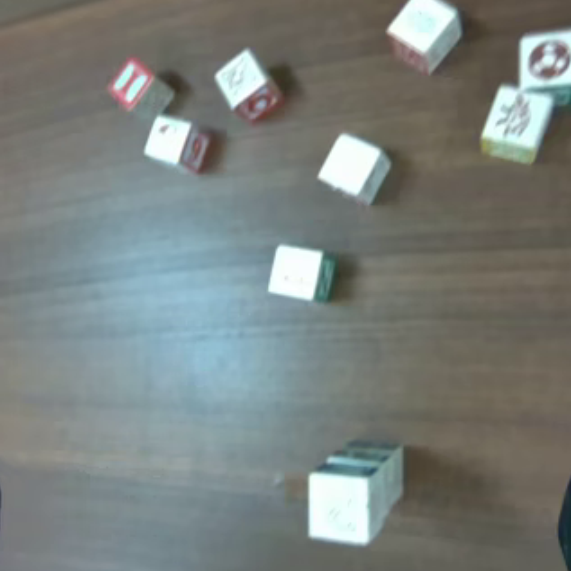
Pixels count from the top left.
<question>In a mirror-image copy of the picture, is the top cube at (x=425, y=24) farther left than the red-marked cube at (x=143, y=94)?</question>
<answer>yes</answer>
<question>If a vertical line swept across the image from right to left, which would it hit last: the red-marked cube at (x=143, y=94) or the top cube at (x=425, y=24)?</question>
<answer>the red-marked cube</answer>
